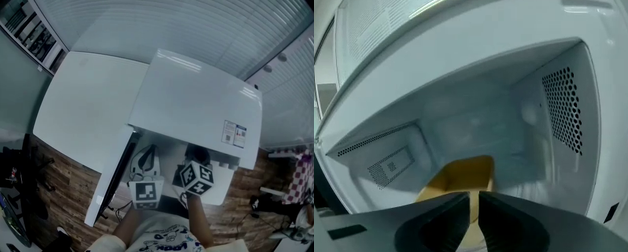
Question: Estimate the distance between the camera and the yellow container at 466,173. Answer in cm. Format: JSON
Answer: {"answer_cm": 23.6}

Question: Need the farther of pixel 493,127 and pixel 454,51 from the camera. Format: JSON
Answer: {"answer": "pixel 493,127"}

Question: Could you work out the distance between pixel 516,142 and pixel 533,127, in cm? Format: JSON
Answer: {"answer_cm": 14.9}

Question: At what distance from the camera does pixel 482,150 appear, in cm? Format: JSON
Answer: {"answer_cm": 33.8}

